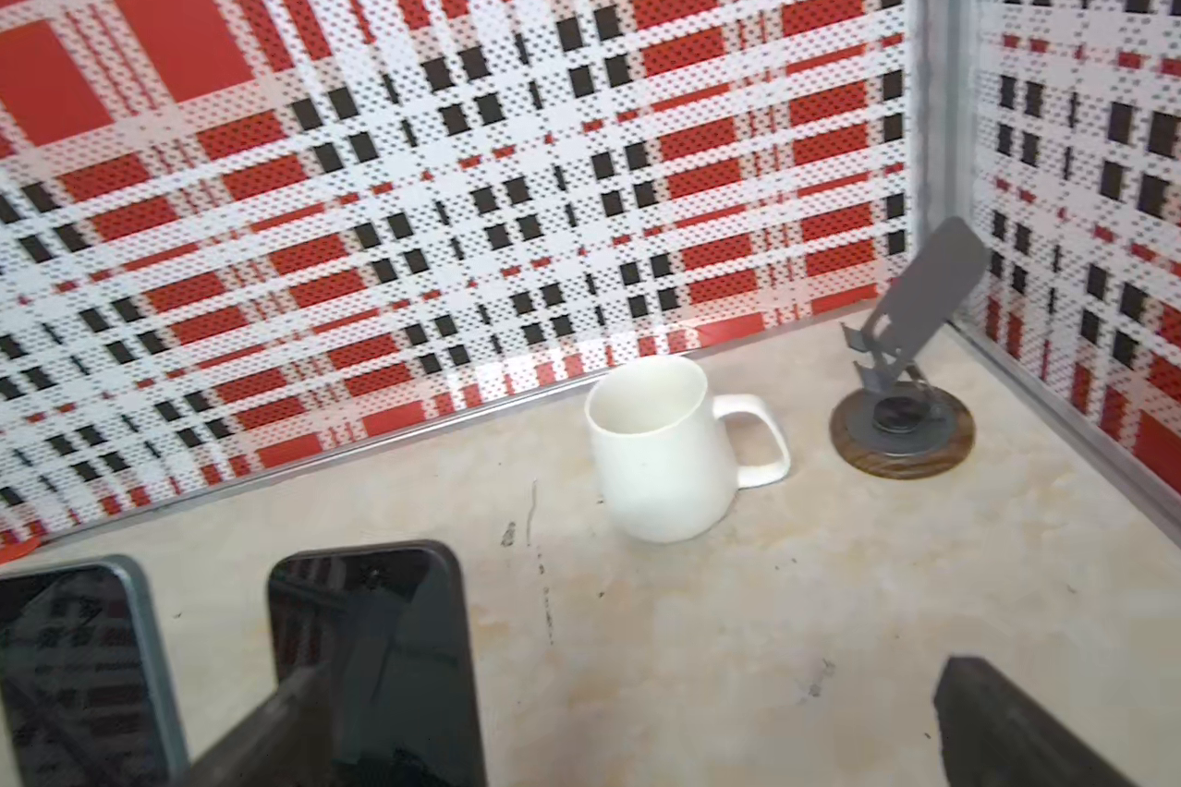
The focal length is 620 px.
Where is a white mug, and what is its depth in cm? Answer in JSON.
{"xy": [672, 476], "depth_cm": 37.7}
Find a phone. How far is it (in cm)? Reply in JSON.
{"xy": [68, 622], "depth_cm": 22.8}
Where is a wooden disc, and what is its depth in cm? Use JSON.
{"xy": [870, 460], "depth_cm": 41.7}
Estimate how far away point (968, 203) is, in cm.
55.1
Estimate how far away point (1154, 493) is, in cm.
40.8
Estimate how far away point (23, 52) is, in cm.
45.0
